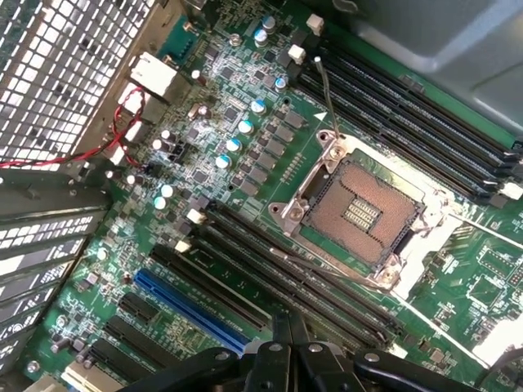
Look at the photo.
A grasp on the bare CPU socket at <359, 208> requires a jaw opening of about 6 centimetres.
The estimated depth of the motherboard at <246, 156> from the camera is 21 centimetres.
